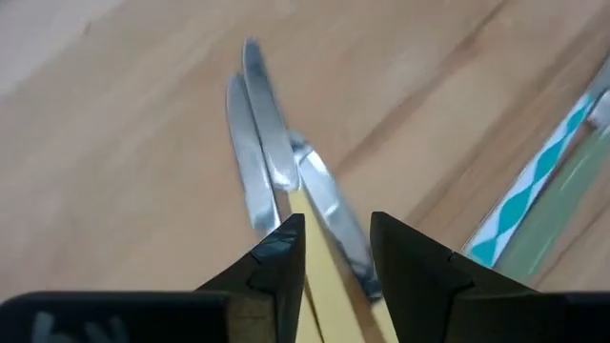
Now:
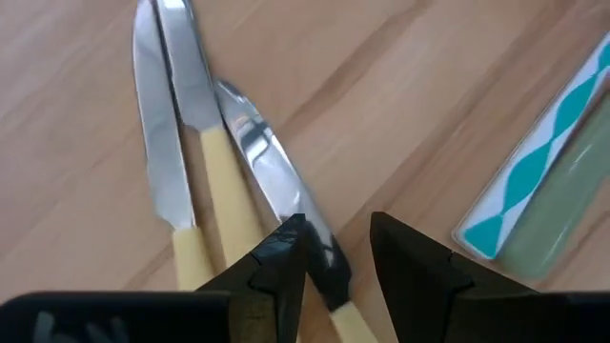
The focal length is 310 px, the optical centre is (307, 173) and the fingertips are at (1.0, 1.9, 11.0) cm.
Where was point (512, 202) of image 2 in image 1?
[503, 229]
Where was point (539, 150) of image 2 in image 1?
[522, 192]
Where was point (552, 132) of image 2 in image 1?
[532, 178]
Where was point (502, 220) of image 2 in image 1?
[496, 242]
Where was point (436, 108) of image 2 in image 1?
[448, 157]
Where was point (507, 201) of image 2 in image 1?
[499, 228]
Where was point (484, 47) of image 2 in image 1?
[483, 113]
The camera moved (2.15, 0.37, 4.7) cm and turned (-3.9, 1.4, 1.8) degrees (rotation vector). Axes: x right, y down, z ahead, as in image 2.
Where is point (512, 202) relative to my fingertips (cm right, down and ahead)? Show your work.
Same point in image 1: (503, 229)
Lens distortion: small, but there's too little parallax to triangulate reliably
Depth ≈ 11.2 cm
Right of the camera = (x - centre x) · depth / focal length = (512 - 307) · 11.2 / 310 = 7.4 cm
Down from the camera = (y - centre y) · depth / focal length = (202 - 173) · 11.2 / 310 = 1.0 cm
Offset = (right, down, depth) - fingertips = (7.4, 1.0, 11.2) - (1.0, 1.9, 11.0) = (6.4, -0.9, 0.2) cm
Between the fingers? no
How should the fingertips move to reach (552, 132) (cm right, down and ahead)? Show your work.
Same point in image 1: (532, 178)
Lens distortion: small
Without the rotation = (532, 178) rotated by (3.9, -1.4, -1.8) degrees = (521, 150)
Disparity in x = 521 - 552 = -31 px
Pixels from centre = 521 - 307 = 214 px
Depth = (focal length · move right - pixels from centre · move ahead) / disparity = (310 · 2.15 - 214 · 4.7) / (-31) = (666.5 - 1005.8) / (-31) = -339.3 / (-31) = 10.9 cm
Right of the camera = (x - centre x) · depth / focal length = (552 - 307) · 10.9 / 310 = 8.6 cm
Down from the camera = (y - centre y) · depth / focal length = (132 - 173) · 10.9 / 310 = -1.4 cm
Offset = (right, down, depth) - fingertips = (8.6, -1.4, 10.9) - (1.0, 1.9, 11.0) = (7.6, -3.3, -0.1) cm
Between the fingers? no
